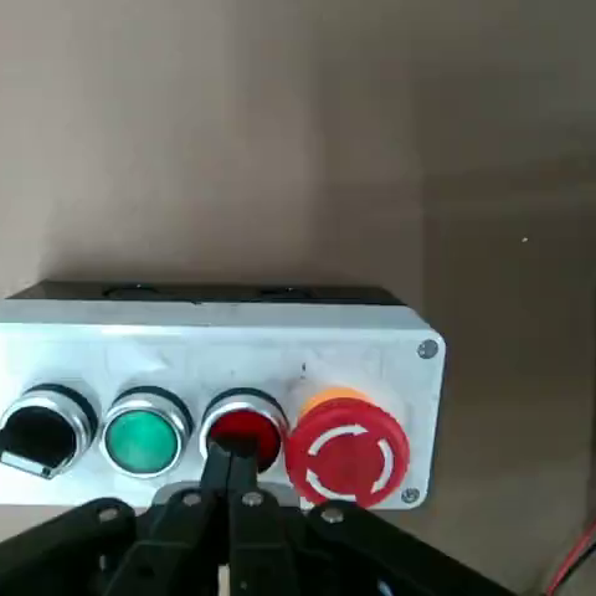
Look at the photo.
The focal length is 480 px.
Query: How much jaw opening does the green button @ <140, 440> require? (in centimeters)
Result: Around 2.3 cm, I'd say.
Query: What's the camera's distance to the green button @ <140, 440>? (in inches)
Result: 6.2 in from the camera.
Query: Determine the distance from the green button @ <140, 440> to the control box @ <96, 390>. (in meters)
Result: Looks like 0.024 m.
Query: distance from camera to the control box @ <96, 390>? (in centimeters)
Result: I'd estimate 16.5 cm.
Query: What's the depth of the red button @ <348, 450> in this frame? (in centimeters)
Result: It's roughly 14.8 cm from the lens.
